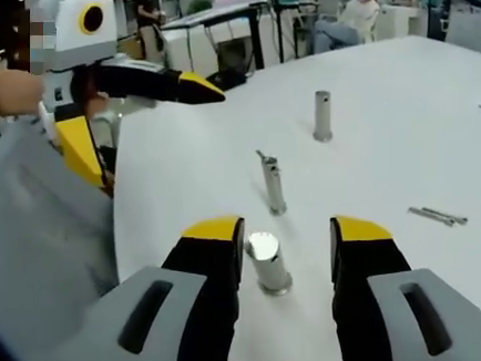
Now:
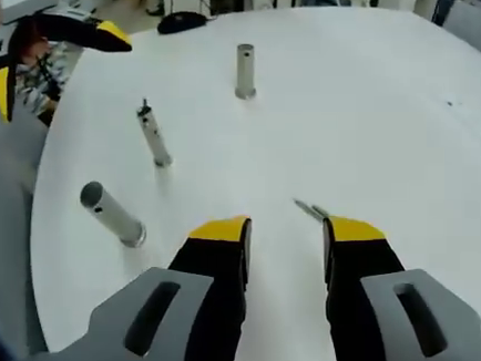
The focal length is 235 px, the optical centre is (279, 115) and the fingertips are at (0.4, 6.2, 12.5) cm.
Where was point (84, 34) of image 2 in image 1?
[160, 88]
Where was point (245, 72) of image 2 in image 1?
[323, 116]
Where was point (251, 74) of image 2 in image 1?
[328, 118]
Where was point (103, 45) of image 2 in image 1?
[187, 98]
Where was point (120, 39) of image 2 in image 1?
[209, 89]
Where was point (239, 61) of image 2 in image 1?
[318, 107]
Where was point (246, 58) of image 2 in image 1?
[325, 103]
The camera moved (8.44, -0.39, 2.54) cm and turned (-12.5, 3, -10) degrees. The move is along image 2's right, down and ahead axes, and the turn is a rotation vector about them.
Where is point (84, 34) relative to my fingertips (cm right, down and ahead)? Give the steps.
Same point in image 1: (160, 88)
Lens distortion: too large to triangulate
Depth ≈ 16.2 cm
Right of the camera ≈ -19.2 cm
Down from the camera ≈ -7.9 cm
Offset = (right, down, depth) − fingertips = (-19.2, -7.9, 16.2) − (0.4, 6.2, 12.5) = (-19.6, -14.1, 3.7) cm
Between the fingers? no
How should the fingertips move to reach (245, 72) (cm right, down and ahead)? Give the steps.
Same point in image 1: (323, 116)
Lens distortion: small
Without the rotation = (323, 116) rotated by (12.5, -3, 10) degrees = (315, 71)
Parallax in x = 315 − 245 = 70 px
Pixels from centre = 315 − 279 = 36 px
Depth = (focal length × move right − pixels from centre × move ahead) / parallax = (235 × 8.44 − 36 × 2.54) / 70 = (1983.4 − 91.44) / 70 = 1891.96 / 70 = 27.0 cm
Right of the camera = (x − centre x) × depth / focal length = (245 − 279) × 27.0 / 235 = -3.9 cm
Down from the camera = (y − centre y) × depth / focal length = (72 − 115) × 27.0 / 235 = -4.9 cm
Offset = (right, down, depth) − fingertips = (-3.9, -4.9, 27.0) − (0.4, 6.2, 12.5) = (-4.3, -11.1, 14.5) cm
Between the fingers? no
